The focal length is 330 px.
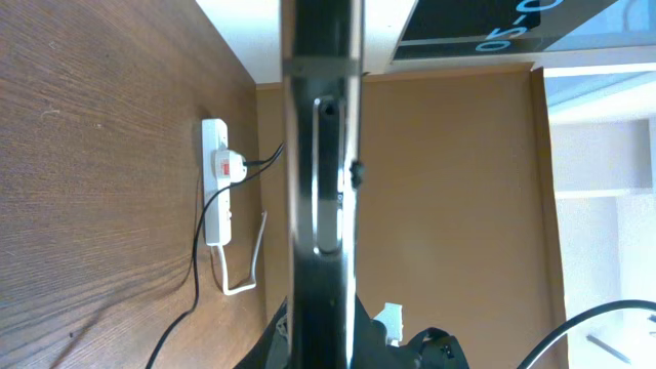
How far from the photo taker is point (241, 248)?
2.354 ft

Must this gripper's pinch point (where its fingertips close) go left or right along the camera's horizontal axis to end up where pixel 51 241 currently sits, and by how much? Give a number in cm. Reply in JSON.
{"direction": "left", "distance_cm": 20.4}

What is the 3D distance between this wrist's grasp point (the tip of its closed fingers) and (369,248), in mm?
805

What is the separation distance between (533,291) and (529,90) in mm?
528

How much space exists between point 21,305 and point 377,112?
799 mm

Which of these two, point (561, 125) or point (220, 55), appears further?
point (561, 125)

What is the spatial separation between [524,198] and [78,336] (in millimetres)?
938

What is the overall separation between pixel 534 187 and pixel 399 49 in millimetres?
506

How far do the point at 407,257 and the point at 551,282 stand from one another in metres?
0.374

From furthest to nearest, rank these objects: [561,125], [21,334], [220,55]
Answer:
[561,125] > [220,55] > [21,334]

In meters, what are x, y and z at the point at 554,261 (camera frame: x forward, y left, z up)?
(0.846, -0.578, -0.197)

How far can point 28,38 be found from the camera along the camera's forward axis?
23.4 centimetres

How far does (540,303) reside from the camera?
33.67 inches

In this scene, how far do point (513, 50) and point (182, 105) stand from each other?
33.72 inches

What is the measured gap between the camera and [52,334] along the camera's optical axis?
24.0 cm

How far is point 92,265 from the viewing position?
28.3 cm

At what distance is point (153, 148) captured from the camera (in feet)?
1.272

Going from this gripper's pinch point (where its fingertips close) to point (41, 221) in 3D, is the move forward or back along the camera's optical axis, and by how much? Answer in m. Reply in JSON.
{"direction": "forward", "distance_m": 0.140}

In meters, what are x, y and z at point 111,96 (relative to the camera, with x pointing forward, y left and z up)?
(0.318, 0.210, 0.085)

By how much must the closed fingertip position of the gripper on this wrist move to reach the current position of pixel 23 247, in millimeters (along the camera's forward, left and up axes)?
(126, 205, -8)

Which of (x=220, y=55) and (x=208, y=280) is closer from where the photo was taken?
(x=208, y=280)

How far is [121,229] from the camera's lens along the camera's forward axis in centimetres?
32.3

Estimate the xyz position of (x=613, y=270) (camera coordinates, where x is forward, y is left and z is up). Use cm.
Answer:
(217.9, -188.6, -56.3)

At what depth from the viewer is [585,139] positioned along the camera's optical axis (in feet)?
6.614

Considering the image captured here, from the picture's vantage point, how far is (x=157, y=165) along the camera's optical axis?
1.299 ft

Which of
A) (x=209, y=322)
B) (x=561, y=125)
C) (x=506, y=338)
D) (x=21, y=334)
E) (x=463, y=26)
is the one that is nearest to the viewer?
(x=21, y=334)

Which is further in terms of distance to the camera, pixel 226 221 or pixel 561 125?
pixel 561 125
